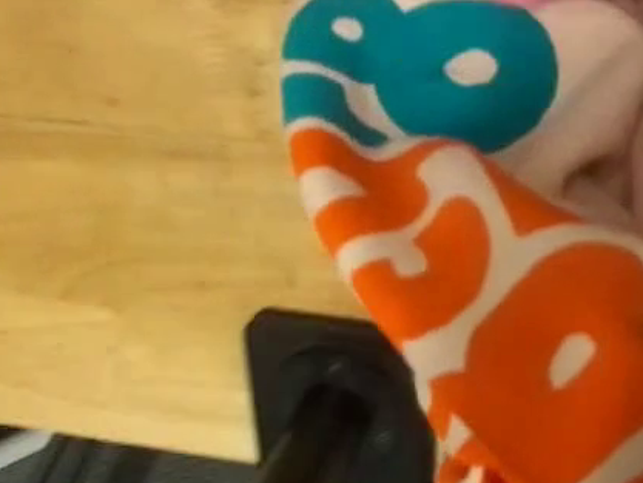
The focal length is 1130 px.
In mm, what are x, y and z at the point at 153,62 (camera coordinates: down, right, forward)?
(-61, -57, 412)

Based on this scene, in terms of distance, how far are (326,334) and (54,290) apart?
0.396 ft

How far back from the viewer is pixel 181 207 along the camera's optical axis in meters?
0.44

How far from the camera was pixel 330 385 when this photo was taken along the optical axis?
17.14 inches

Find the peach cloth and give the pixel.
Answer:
[566, 351]

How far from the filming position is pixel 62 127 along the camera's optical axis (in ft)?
1.44

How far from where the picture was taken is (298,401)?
0.44m

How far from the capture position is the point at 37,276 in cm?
47.7

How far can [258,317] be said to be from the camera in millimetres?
444

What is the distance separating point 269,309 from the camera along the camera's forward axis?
445mm

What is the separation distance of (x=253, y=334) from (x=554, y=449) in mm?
306

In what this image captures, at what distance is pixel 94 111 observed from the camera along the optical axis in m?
0.43

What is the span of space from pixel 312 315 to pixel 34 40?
0.456ft

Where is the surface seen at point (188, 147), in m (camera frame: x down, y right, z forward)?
(-0.033, -0.047, 0.424)
